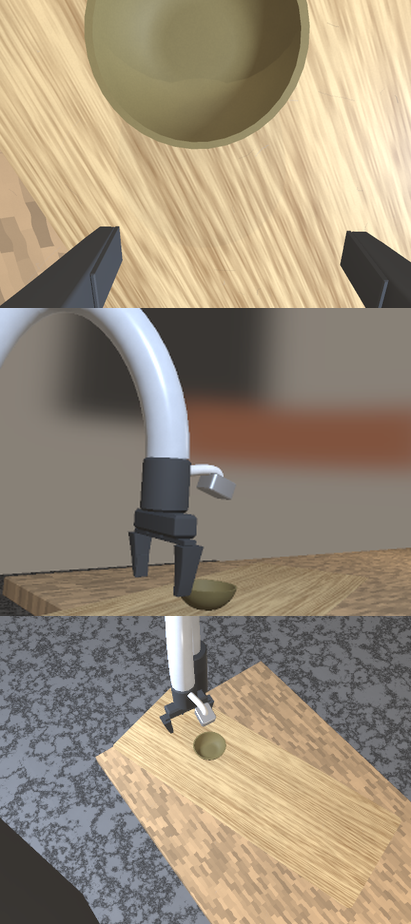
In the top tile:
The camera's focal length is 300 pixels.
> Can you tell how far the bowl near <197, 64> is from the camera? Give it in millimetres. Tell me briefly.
About 136 millimetres.
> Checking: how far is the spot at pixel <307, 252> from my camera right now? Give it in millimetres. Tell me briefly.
About 168 millimetres.
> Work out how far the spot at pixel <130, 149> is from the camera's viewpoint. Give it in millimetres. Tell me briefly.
154 millimetres, roughly.
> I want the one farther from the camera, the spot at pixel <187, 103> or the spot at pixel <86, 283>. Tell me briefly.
I'd go with the spot at pixel <187, 103>.
